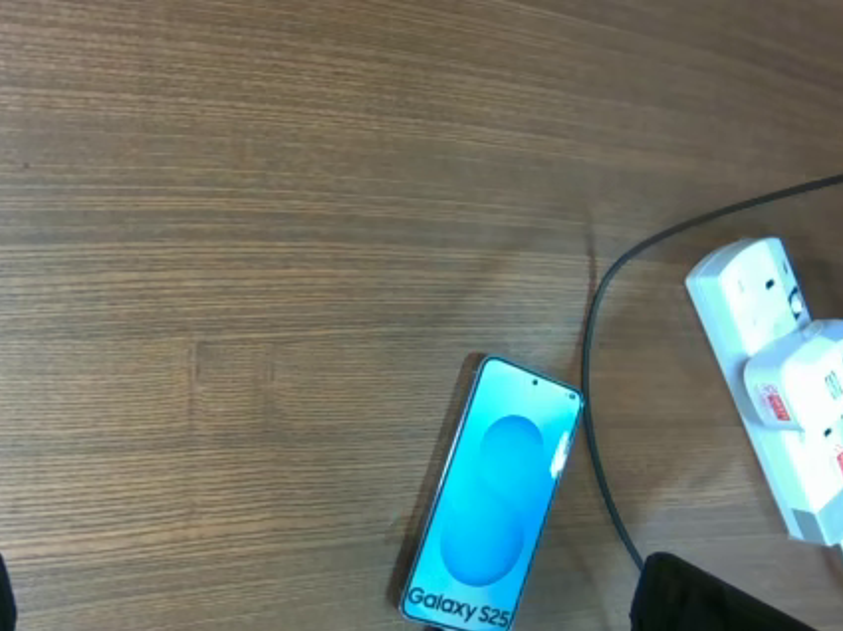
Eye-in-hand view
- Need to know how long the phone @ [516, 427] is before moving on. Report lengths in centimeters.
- Approximately 14.6 centimeters.
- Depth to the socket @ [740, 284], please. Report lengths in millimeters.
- 375 millimeters, roughly.
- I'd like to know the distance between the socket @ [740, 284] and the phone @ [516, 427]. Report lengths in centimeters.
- I'd say 16.3 centimeters.
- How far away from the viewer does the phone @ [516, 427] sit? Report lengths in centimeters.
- Around 35.0 centimeters.
